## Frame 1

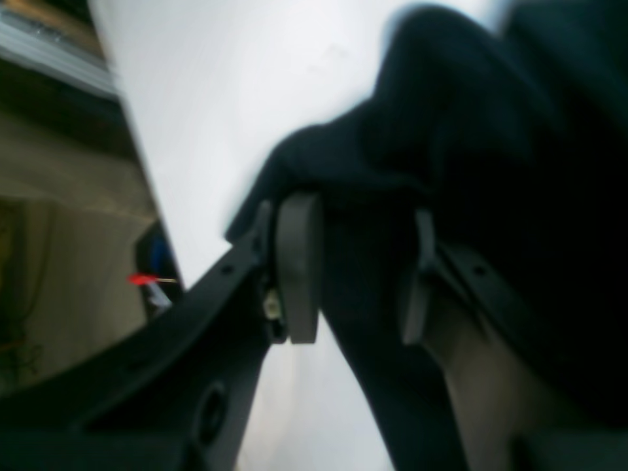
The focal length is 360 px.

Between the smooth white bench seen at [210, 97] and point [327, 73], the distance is 11.3 centimetres.
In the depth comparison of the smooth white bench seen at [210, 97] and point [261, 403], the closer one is point [261, 403].
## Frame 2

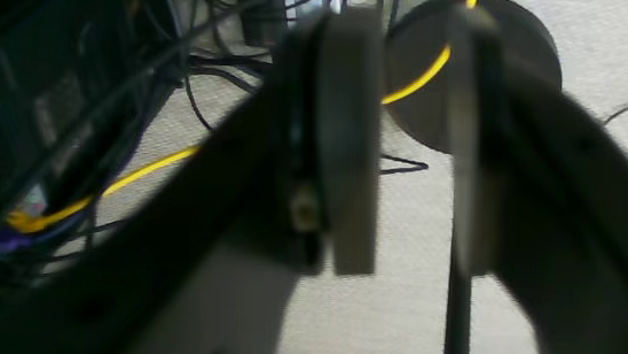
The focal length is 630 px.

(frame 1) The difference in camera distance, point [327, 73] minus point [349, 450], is 4.2 centimetres.
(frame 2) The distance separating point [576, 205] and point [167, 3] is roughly 68.9 centimetres.
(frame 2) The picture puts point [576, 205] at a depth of 7.0 centimetres.
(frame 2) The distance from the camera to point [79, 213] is 59.9 centimetres.
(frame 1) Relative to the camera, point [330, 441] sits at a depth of 18.8 centimetres.
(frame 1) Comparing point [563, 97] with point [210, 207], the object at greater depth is point [210, 207].
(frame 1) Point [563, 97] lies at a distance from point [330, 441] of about 19.1 centimetres.
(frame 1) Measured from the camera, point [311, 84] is 22.9 centimetres away.
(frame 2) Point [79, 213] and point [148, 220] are 55.4 centimetres apart.
